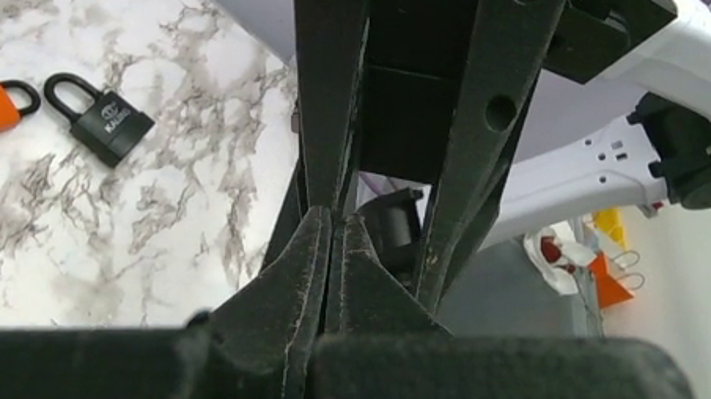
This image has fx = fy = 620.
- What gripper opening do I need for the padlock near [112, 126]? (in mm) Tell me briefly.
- roughly 49 millimeters
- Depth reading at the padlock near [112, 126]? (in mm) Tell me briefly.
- Looks like 510 millimeters.
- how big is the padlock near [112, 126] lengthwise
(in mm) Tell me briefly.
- around 89 millimeters
